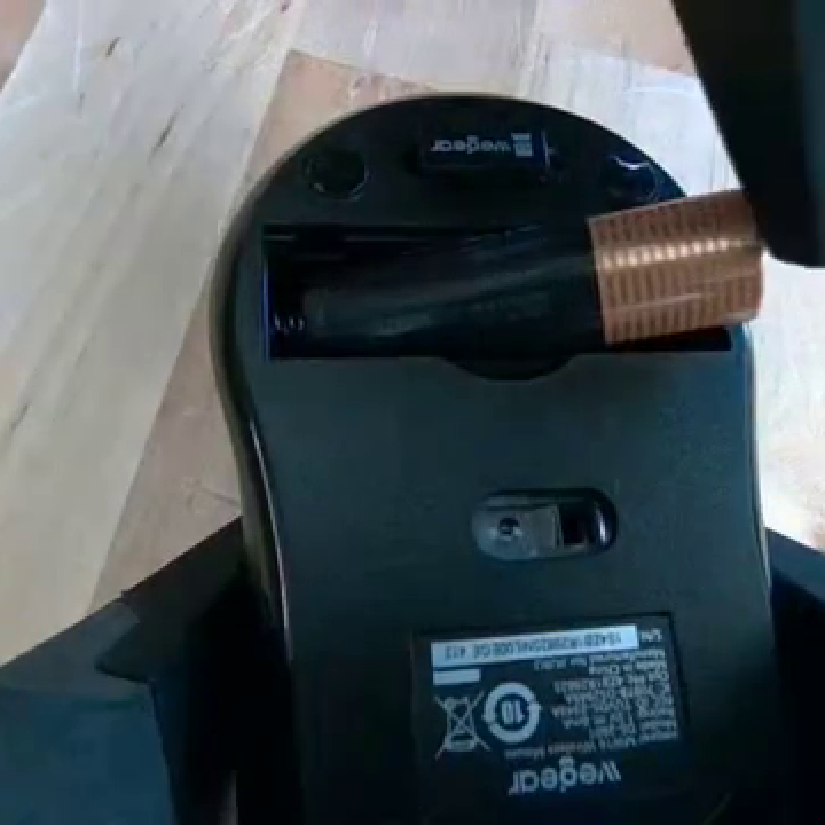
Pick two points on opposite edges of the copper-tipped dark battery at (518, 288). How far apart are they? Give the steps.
Physical span ≈ 1.3 cm
Edge pixels: (509, 233), (531, 355)
Span in pixels = sqrt((531 - 509)^2 + (355 - 233)^2) = 124 px
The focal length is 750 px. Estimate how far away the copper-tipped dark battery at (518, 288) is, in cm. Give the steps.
Depth = focal length * physical span / span in pixels = 750 * 1.3 / 124 = 7.9 cm
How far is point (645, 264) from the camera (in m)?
0.075
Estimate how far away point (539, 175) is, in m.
0.087
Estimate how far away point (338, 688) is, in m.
0.066
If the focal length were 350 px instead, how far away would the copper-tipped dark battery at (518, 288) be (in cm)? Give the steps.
Depth = focal length * physical span / span in pixels = 350 * 1.3 / 124 = 3.7 cm
